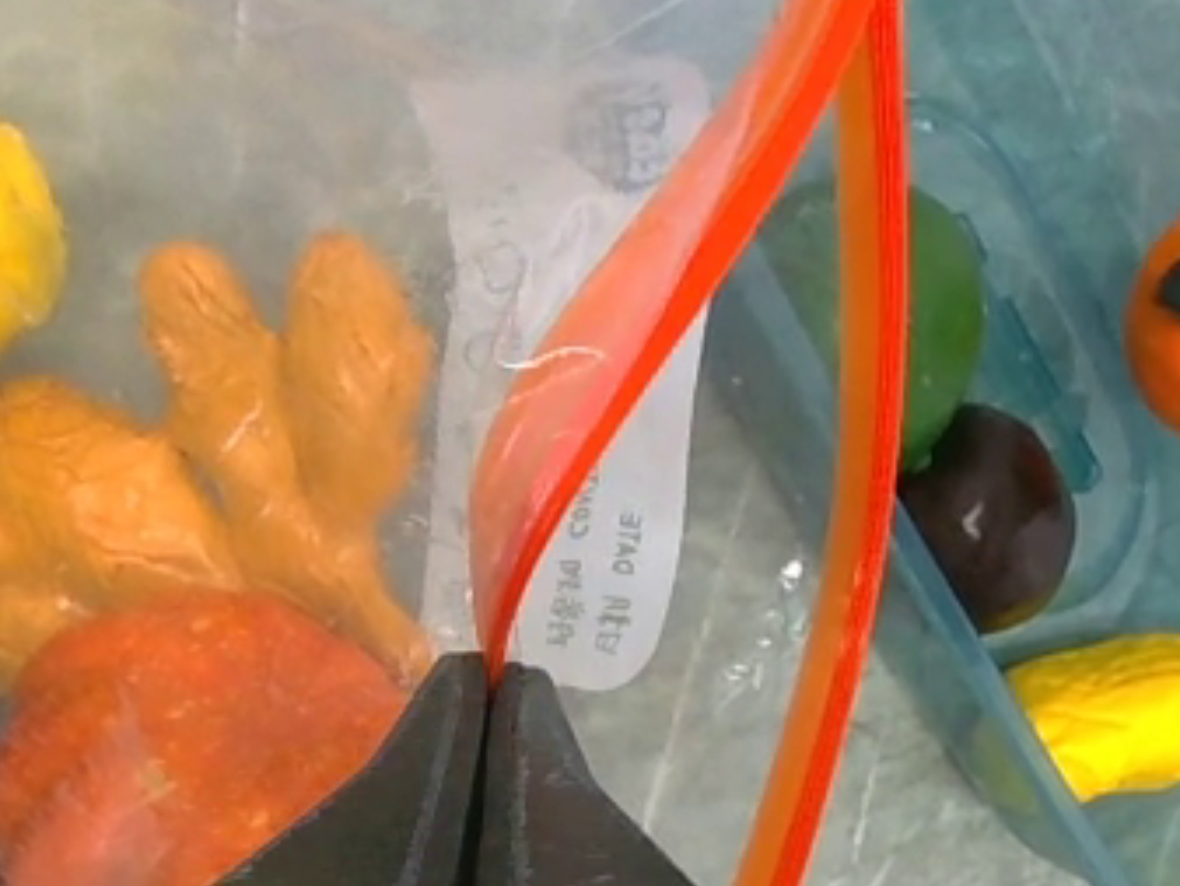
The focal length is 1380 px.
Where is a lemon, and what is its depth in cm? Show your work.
Position in the image: (1132, 712)
Opposite edges: (1127, 635), (1160, 789)
Size in the image = √((1160 - 1127)² + (789 - 635)²) = 157 px
Actual size ≈ 4.9 cm
Depth = focal length · actual size / size in the image = 1380 · 4.9 / 157 = 43.1 cm
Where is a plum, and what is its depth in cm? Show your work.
Position in the image: (989, 513)
Opposite edges: (946, 429), (1047, 601)
Size in the image = √((1047 - 946)² + (601 - 429)²) = 199 px
Actual size ≈ 5.9 cm
Depth = focal length · actual size / size in the image = 1380 · 5.9 / 199 = 40.9 cm
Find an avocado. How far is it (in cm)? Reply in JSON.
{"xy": [940, 313], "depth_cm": 36.1}
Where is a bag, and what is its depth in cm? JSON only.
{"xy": [316, 68], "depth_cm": 32.8}
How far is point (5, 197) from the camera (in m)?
0.262
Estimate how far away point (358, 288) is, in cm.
26.9
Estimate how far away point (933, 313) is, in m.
0.360
